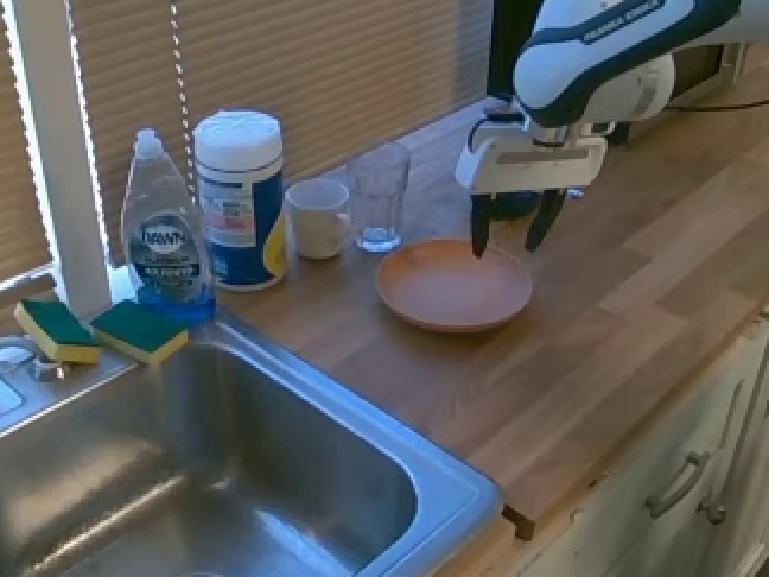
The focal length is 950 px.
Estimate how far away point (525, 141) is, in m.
1.101
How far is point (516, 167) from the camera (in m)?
1.116
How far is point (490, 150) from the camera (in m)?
1.083
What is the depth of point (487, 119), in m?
1.078
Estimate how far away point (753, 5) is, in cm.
79.8
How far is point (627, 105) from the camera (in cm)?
97.3
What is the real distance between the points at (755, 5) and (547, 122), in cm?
22.5
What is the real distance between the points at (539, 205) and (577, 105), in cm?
28.4
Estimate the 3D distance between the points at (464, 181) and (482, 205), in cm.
5.4
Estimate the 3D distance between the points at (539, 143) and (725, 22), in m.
0.316
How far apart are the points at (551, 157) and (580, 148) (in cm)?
4.2
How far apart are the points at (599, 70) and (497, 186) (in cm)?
25.1
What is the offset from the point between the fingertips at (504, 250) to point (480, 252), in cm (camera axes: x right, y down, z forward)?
-3.6, 0.2, -3.3
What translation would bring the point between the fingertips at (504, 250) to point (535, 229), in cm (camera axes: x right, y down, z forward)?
4.0, -2.7, 0.5
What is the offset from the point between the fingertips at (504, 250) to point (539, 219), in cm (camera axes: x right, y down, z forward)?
4.4, -3.9, -0.5
